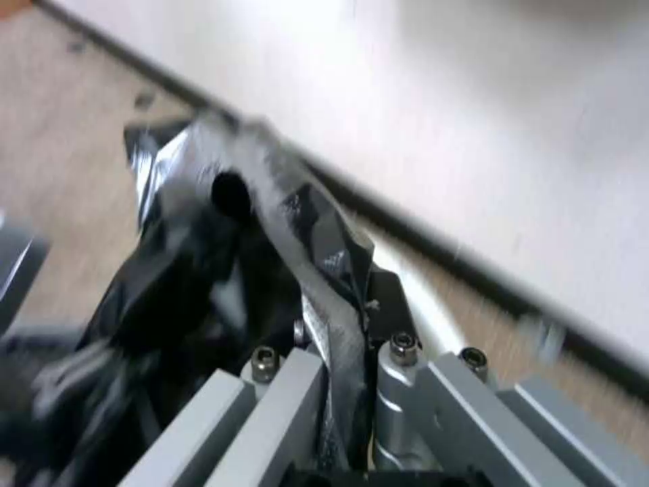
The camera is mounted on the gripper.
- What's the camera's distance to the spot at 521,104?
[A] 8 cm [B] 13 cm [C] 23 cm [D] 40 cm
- D
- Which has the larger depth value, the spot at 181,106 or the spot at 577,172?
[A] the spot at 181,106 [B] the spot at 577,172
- A
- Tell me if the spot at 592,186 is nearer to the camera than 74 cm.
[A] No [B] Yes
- B
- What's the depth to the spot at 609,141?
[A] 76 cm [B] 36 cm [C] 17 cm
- B
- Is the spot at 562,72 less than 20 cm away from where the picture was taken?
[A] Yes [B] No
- B
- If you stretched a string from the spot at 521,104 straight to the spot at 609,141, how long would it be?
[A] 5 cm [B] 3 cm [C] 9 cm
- C
